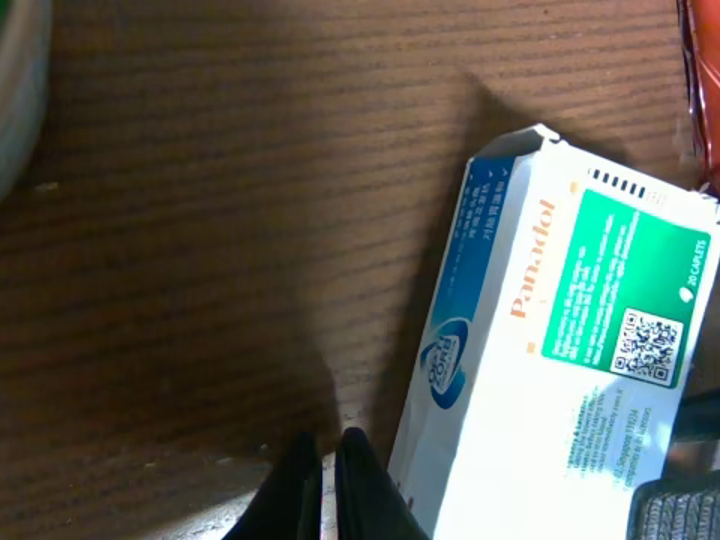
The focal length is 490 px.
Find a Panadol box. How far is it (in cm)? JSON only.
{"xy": [572, 291], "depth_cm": 9.4}
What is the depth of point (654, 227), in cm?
10.0
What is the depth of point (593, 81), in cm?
11.6
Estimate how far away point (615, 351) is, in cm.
9.7
